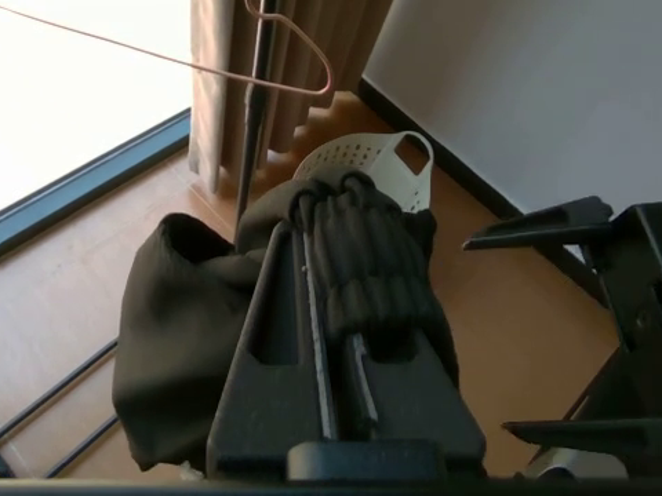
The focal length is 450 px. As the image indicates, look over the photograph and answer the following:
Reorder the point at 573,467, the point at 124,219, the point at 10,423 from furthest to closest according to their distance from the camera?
the point at 124,219 → the point at 10,423 → the point at 573,467

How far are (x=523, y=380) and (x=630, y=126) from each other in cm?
77.5

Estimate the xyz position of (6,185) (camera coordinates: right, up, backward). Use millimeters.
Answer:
(-1016, 197, -1295)

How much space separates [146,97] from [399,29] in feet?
2.918

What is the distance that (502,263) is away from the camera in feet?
5.329

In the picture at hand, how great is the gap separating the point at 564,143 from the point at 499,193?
0.967 ft

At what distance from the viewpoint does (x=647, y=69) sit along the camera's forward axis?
115.8 cm

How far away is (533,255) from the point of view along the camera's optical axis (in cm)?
167.4

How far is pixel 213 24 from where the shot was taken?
0.952 metres

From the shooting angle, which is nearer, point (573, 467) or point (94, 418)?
point (573, 467)

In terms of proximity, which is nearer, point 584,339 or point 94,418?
point 94,418

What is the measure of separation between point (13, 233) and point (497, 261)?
1.573 metres

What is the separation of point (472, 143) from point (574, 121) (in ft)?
1.108

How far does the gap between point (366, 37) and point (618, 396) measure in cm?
137.0

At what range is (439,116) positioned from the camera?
1.644m

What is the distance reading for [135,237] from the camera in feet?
4.428

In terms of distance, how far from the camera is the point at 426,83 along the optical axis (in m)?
1.601

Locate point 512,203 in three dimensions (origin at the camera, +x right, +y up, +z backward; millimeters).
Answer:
(634, 158, -1645)

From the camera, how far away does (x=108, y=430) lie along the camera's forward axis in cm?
107.9

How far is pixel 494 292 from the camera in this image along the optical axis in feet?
5.115

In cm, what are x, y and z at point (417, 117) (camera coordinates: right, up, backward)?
(31.8, 48.9, -171.5)

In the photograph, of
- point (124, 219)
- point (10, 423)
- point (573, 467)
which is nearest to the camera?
point (573, 467)

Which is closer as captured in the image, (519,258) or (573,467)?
(573,467)
